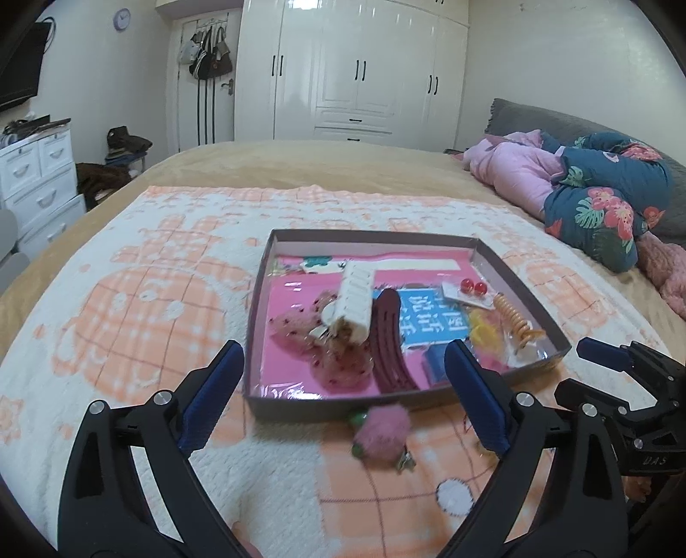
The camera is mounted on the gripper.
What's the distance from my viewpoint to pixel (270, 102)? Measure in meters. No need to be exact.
2.1 metres
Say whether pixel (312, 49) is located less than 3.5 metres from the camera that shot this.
Yes
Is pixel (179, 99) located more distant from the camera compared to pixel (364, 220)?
Yes
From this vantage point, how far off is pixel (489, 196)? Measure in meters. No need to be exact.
0.8 metres
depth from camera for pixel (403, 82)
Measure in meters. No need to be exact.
2.1 metres
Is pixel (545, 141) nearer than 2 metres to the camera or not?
Yes
